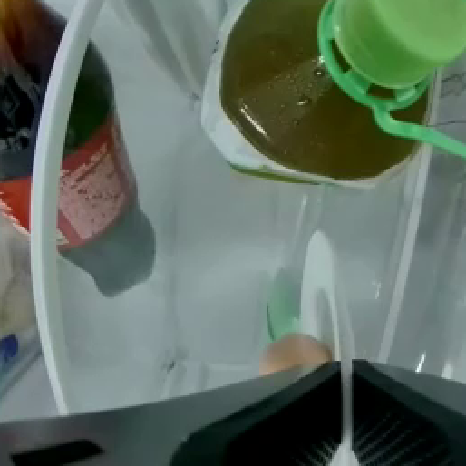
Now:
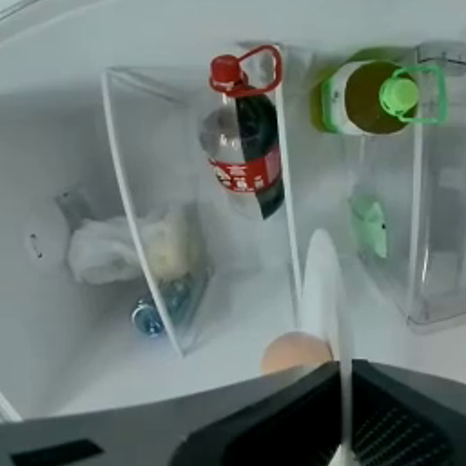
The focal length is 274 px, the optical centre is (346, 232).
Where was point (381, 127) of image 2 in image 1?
[314, 153]
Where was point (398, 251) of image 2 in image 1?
hidden
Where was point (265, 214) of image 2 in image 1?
[108, 289]
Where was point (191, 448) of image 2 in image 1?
on the gripper
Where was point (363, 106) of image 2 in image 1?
[268, 70]
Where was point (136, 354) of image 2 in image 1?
out of view
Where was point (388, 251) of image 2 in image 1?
hidden
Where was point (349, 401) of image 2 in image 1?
on the gripper
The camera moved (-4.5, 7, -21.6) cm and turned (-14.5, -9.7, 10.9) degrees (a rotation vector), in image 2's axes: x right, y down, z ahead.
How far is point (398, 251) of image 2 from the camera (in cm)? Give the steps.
Match in image 1: hidden, so can't triangulate
Depth by eye ≈ 45.2 cm
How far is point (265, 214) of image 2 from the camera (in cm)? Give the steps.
Match in image 1: (108, 289)
Lens distortion: too large to triangulate
Depth by eye ≈ 49.7 cm
